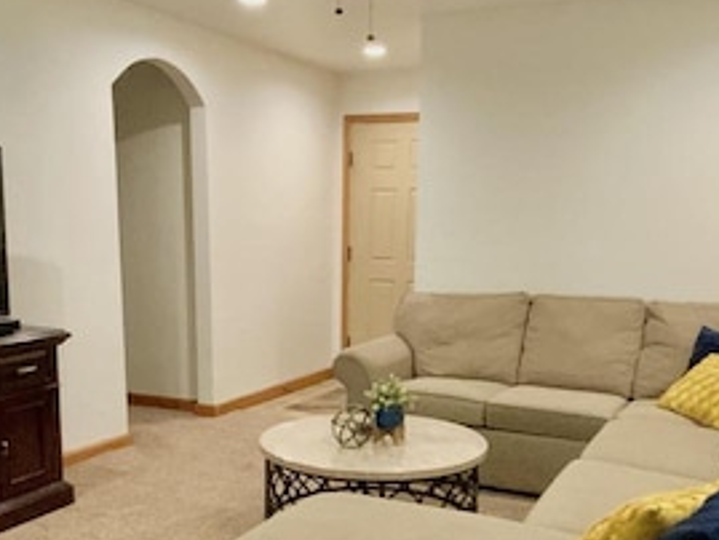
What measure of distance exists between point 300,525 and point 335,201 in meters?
5.02

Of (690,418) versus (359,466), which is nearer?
(359,466)

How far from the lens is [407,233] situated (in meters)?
6.88

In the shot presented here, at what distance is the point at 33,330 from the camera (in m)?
3.80

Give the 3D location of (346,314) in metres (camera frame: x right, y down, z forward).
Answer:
(-0.12, 0.41, 7.10)

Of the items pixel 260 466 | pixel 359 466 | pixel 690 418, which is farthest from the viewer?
pixel 260 466

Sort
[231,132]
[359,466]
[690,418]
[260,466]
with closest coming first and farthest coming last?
1. [359,466]
2. [690,418]
3. [260,466]
4. [231,132]

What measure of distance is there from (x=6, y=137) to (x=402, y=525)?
9.64 ft

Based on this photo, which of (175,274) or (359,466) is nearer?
(359,466)

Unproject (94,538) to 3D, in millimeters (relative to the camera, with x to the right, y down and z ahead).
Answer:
(-1116, 1136, 3304)

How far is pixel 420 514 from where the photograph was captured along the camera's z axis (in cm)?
220

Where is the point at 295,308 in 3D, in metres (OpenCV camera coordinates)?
(-0.50, 0.33, 6.43)

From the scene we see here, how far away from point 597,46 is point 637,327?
5.19 ft

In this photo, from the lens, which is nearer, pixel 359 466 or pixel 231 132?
pixel 359 466

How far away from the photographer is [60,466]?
3.71m

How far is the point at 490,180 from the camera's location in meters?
5.04

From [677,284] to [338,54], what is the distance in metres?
2.97

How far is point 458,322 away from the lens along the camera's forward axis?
183 inches

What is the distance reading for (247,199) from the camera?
579 cm

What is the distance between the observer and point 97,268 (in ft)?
14.9

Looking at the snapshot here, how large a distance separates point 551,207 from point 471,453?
2.26m

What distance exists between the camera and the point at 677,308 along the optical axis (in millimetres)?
4381

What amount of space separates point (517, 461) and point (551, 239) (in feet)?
4.95
